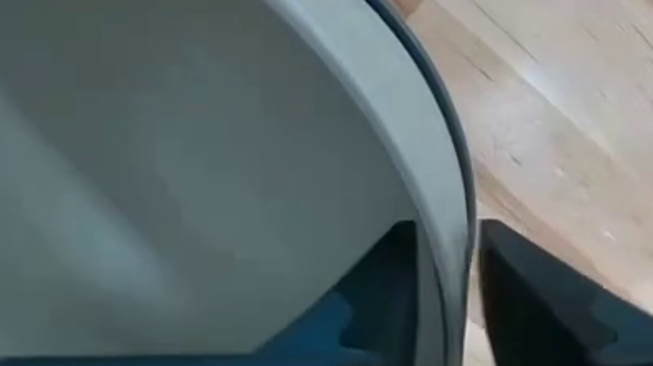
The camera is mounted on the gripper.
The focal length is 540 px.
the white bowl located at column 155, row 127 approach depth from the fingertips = 0.048 m
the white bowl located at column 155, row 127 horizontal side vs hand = left
